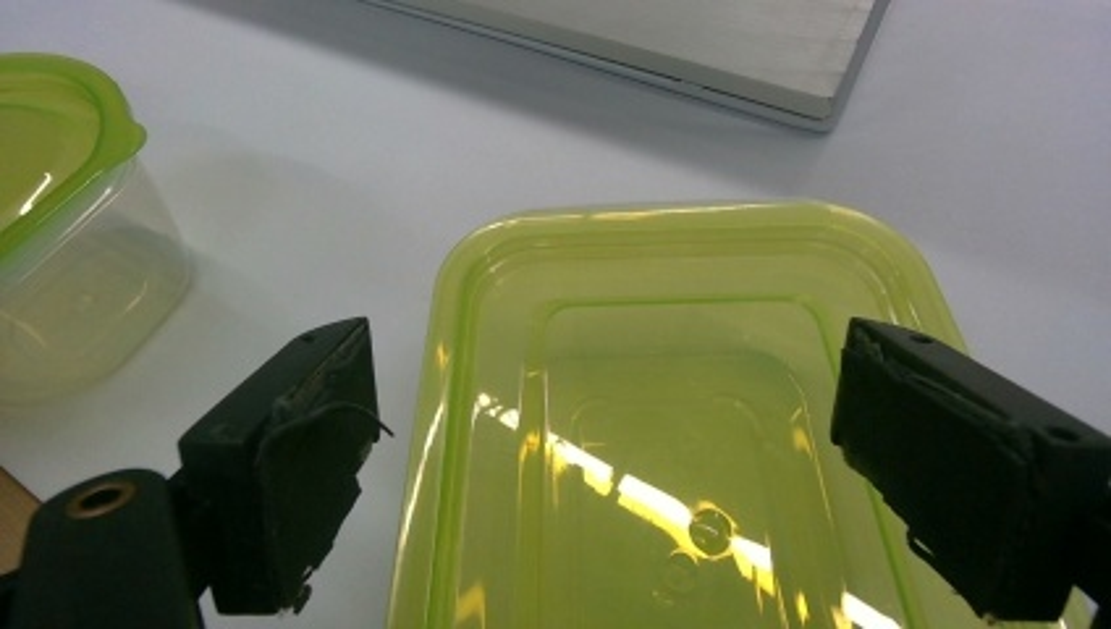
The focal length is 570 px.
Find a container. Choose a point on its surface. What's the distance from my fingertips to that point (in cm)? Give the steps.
Where the fingertips would meet: pixel (599, 347), depth ≈ 11.2 cm
Container: pixel (95, 260), depth ≈ 21.3 cm
Forward = object depth − fingertip depth = 21.3 − 11.2 = 10.1 cm
Right of the fingertips ≈ -18.2 cm
Down from the fingertips ≈ -2.7 cm
Straight-line distance = √(forward² + right² + down²) = √(10.1² + (-18.2)² + (-2.7)²) = 21.0 cm
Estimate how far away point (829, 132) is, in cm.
22.6
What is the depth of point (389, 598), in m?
0.144
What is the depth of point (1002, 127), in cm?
22.1
